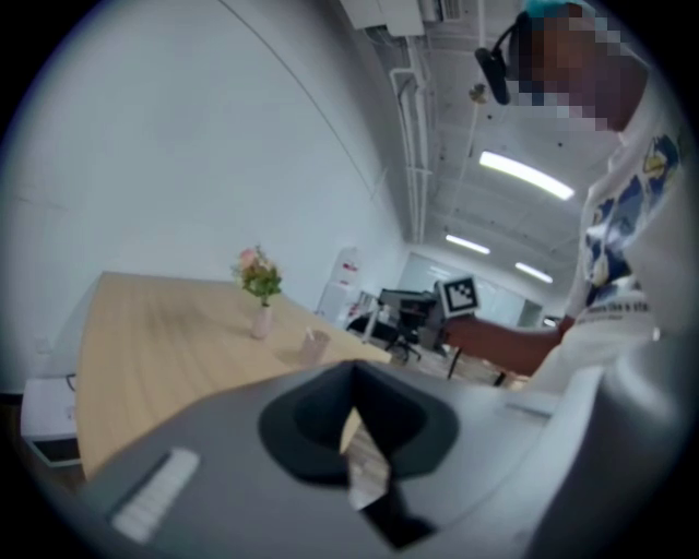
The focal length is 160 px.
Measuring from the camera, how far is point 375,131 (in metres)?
1.605

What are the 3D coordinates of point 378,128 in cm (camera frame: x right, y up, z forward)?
(33.9, 189.7, 162.7)

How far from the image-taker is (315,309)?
1.963m

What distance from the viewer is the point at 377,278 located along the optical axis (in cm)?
378.4

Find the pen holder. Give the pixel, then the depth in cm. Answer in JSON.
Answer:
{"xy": [314, 345], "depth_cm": 50.2}

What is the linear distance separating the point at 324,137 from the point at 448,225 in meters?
4.762

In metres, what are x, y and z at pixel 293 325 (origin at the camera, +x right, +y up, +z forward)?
(-0.270, -0.218, 0.727)

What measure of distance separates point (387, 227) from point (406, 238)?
231.7 centimetres

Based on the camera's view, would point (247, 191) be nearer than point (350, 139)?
Yes

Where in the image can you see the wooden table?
(163,328)

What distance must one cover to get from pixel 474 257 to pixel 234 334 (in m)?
5.913

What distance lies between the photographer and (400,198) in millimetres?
3260

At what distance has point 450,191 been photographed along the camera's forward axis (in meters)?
3.347

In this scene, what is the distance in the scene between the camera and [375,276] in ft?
11.781

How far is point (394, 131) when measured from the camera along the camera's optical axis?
200.5 cm

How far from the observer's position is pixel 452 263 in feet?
15.409

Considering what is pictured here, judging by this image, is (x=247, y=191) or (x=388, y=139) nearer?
(x=247, y=191)

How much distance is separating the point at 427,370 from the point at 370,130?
3.544m

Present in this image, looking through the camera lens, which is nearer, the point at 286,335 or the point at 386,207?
the point at 286,335
